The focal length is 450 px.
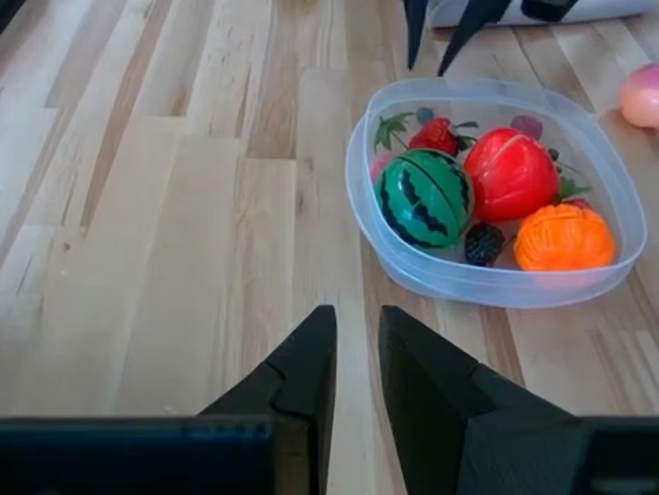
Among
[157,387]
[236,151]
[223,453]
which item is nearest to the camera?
[223,453]

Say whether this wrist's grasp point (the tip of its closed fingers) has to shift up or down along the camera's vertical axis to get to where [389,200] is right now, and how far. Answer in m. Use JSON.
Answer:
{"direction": "up", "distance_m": 0.046}

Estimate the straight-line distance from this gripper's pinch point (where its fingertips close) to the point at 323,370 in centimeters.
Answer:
3.9

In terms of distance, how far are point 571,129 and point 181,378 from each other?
351 millimetres

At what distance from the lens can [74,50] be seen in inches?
15.59

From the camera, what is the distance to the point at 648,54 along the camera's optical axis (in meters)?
0.45

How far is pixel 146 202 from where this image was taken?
302mm

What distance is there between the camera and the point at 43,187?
0.996ft

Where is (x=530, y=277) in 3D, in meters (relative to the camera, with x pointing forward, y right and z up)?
(0.243, 0.110, -0.016)

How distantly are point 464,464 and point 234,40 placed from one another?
0.44 meters

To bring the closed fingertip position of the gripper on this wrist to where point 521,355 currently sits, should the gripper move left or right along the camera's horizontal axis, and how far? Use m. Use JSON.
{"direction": "right", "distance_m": 0.102}

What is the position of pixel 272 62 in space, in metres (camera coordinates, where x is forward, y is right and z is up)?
(0.404, -0.052, 0.168)

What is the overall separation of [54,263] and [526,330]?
11.45 inches

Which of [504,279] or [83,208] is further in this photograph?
[83,208]

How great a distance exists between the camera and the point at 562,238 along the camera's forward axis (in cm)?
24.2

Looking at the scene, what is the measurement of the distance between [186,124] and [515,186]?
0.25 meters

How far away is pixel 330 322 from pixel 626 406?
23.2 cm

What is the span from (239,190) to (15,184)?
0.506ft

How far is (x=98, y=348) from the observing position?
0.797ft

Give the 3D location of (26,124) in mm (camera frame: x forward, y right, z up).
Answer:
(337, -233, 95)

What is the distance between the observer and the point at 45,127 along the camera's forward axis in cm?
33.7

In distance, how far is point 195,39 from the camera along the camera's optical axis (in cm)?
41.8

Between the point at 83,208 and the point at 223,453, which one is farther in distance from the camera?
the point at 83,208

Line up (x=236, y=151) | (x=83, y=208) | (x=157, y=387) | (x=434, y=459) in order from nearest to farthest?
(x=434, y=459) → (x=157, y=387) → (x=83, y=208) → (x=236, y=151)

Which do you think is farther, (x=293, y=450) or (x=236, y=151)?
(x=236, y=151)

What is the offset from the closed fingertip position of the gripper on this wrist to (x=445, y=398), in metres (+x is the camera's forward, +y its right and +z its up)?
(-0.045, 0.008, -0.002)

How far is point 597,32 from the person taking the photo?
1.529 feet
